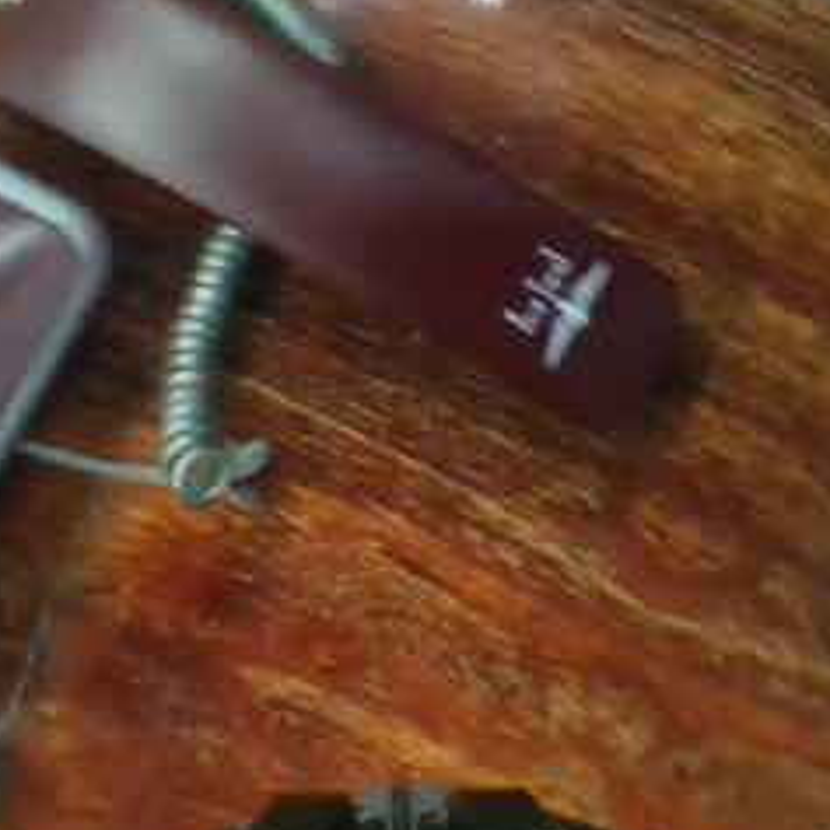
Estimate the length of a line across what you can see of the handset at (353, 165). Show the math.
Real span ~ 4.6 cm
Edge pixels: (301, 260), (390, 102)
Apparent span = sqrt((390 - 301)**2 + (260 - 102)**2) = 181 px
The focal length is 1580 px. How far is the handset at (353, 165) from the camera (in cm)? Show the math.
Depth = focal length * real span / apparent span = 1580 * 4.6 / 181 = 40.2 cm
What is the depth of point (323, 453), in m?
0.422
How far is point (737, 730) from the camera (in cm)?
43.4
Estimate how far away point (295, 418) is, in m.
0.421
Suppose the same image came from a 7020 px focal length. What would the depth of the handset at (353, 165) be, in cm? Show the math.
Depth = focal length * real span / apparent span = 7020 * 4.6 / 181 = 178.4 cm
